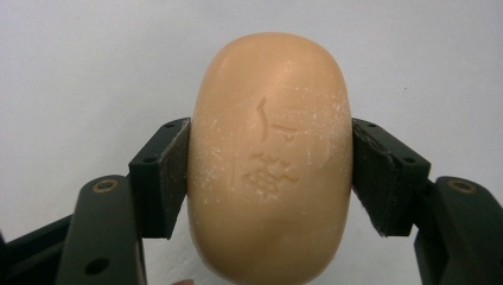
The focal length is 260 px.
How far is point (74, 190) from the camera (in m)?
0.16
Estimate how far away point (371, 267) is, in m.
0.16
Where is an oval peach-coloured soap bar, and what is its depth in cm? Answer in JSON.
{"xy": [271, 146], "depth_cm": 7.6}
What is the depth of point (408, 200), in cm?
7.3
